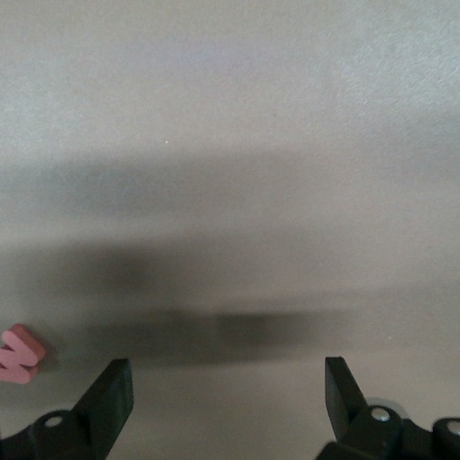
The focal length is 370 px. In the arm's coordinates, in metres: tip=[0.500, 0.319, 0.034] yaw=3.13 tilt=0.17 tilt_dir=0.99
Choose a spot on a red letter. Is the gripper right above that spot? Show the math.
Red letter: at (17, 353)
Where the gripper would land: (239, 321)
Offset right in the picture: about -0.128 m
Offset up in the picture: about -0.020 m
Picture right, in the arm's axes = (cos(yaw), sin(yaw)) = (cos(3.13), sin(3.13)) = (-1.000, 0.012)
Picture up, in the arm's axes = (-sin(yaw), cos(yaw)) = (-0.012, -1.000)
Move = offset right * picture right + offset up * picture up = -0.128 * (-1.000, 0.012) + (-0.020) * (-0.012, -1.000) = (0.128, 0.018) m
Target = tip + move = (0.500, 0.319) + (0.128, 0.018) = (0.628, 0.337) m
Length of the move = sqrt(0.128^2 + 0.018^2) = 0.129 m
Lined up (within 0.02 m)? 0.129 >= 0.02, so no
